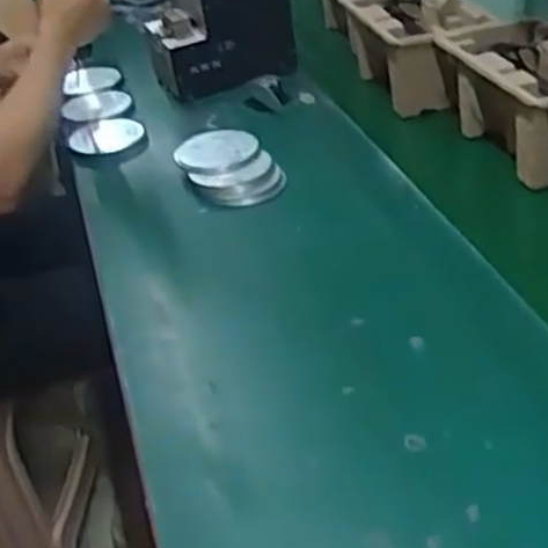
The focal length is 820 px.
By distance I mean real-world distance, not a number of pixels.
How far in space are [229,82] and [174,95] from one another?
89mm

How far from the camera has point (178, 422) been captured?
2.091 ft

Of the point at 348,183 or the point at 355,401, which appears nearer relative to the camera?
the point at 355,401

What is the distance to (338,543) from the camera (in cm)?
54.1

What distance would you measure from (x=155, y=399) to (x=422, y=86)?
571mm

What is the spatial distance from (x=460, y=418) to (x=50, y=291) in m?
0.768

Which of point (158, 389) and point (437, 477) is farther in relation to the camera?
point (158, 389)

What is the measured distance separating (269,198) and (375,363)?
293 mm

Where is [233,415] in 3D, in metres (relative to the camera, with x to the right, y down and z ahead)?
(-0.032, 0.110, 0.646)

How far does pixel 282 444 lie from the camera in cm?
61.5

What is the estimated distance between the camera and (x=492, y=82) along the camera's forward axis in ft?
2.802

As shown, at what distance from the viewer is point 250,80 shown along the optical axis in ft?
3.649

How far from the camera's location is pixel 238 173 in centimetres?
92.4

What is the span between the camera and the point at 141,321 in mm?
756

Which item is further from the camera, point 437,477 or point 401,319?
point 401,319

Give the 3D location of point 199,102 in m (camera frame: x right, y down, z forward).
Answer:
(-0.104, -0.240, 1.150)

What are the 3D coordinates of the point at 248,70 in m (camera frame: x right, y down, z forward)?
(-0.035, -0.282, 1.134)

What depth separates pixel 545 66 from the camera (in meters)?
0.926

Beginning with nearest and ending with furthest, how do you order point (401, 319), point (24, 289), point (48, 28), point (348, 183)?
1. point (401, 319)
2. point (348, 183)
3. point (48, 28)
4. point (24, 289)

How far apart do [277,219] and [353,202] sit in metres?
0.084

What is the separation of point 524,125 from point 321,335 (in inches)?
12.64

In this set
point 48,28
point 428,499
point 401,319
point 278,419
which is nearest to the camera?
point 428,499

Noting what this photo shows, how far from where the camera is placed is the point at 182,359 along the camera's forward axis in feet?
2.328
